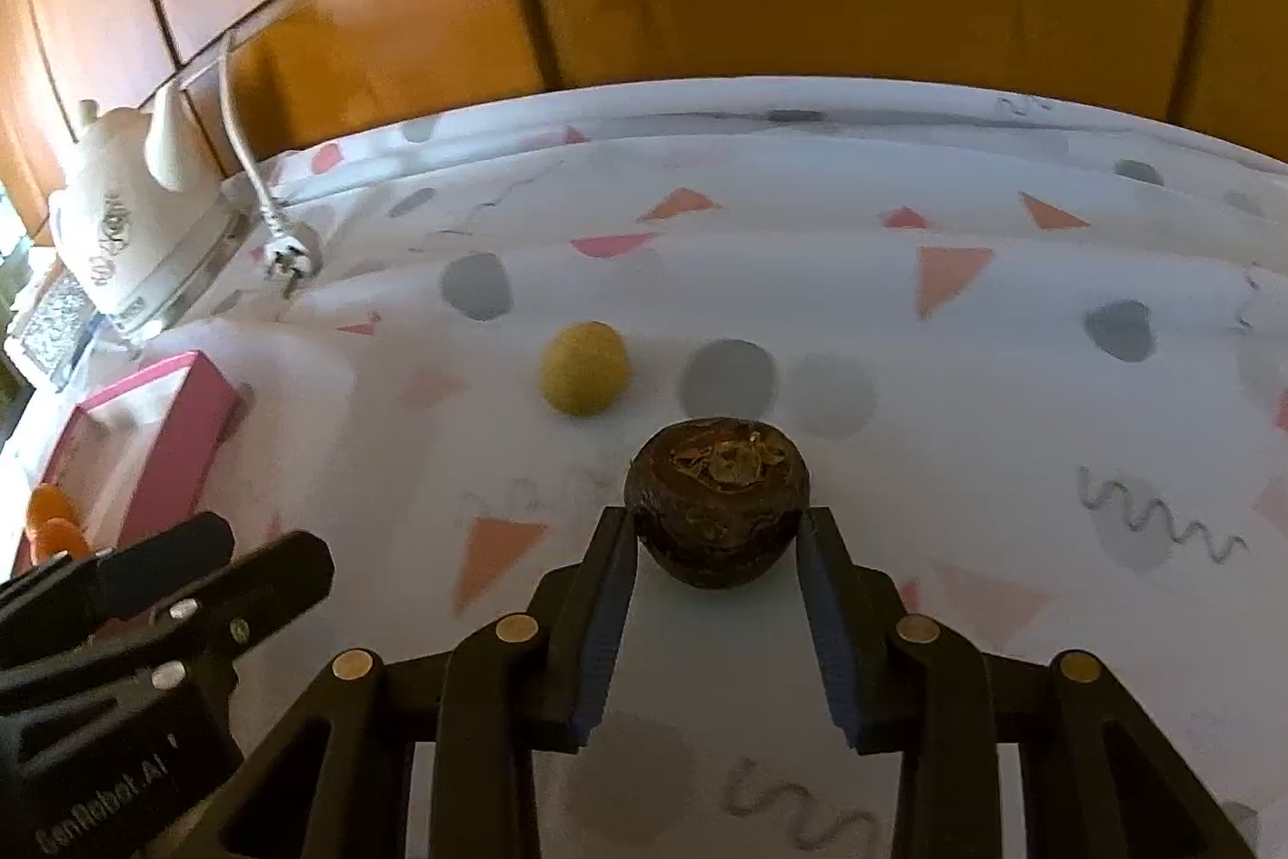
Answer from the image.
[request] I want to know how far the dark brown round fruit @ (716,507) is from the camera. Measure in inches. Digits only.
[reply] 4.5
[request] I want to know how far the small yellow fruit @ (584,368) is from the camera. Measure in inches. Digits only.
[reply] 6.2
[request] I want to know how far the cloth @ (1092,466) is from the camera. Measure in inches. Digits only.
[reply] 5.3
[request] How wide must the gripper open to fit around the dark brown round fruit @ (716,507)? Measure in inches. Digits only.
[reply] 1.6
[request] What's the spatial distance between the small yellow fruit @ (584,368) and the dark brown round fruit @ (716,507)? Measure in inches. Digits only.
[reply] 2.5
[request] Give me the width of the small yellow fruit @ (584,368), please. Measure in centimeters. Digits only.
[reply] 2.8
